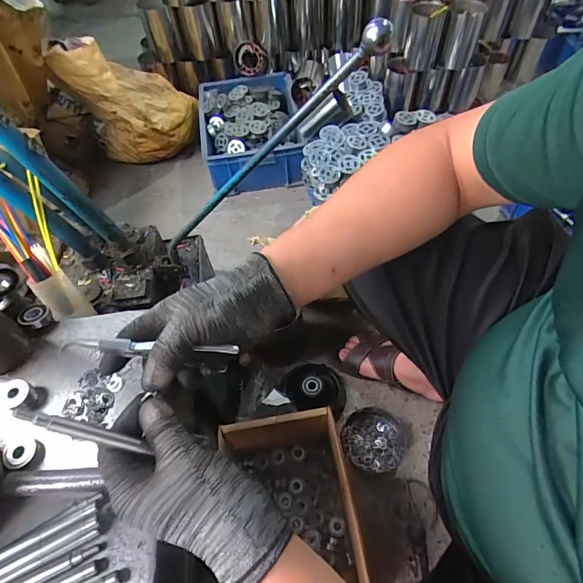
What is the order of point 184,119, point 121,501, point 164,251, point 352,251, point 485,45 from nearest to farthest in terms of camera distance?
1. point 121,501
2. point 352,251
3. point 164,251
4. point 184,119
5. point 485,45

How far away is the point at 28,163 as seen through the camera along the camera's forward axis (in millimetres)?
455

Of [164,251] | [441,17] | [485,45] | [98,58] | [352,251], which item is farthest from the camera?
[485,45]

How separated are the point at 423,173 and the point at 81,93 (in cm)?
109.0

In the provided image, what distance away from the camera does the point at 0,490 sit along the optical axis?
36.5 centimetres

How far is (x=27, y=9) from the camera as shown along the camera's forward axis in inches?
35.59

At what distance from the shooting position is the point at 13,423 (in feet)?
1.36

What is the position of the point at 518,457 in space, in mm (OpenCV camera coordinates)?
(185, 136, 322)

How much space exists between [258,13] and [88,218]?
1257mm

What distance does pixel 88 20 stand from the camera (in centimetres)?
207.7

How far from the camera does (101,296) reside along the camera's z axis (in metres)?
0.61

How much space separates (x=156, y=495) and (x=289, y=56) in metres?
1.62

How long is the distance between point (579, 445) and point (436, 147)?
28.1cm

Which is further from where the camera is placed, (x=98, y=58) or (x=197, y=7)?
(x=197, y=7)

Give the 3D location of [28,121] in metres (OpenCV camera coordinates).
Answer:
(-0.695, -0.450, 1.070)

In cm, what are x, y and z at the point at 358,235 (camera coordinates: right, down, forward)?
(6.2, -5.2, 36.8)

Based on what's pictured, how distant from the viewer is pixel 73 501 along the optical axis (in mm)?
372

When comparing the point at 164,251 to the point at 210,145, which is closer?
the point at 164,251

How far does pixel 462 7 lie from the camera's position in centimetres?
106.6

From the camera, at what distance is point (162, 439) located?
0.29m

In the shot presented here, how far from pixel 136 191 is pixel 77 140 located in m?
0.22

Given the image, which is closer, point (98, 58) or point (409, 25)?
point (98, 58)

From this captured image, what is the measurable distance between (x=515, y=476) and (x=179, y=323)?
29.8 centimetres
